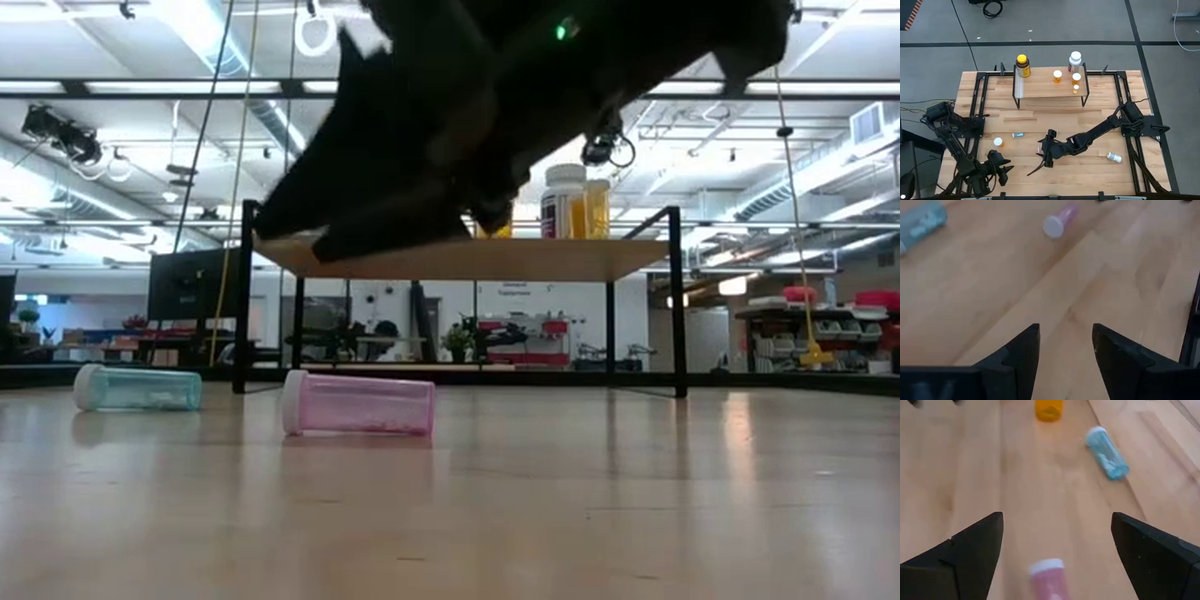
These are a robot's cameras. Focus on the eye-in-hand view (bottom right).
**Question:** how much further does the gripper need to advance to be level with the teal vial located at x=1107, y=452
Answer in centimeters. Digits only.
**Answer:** 14.0

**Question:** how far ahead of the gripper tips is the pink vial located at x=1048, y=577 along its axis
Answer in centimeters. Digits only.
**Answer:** 2.3

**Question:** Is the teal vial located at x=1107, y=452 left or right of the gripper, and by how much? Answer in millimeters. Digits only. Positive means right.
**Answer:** +65

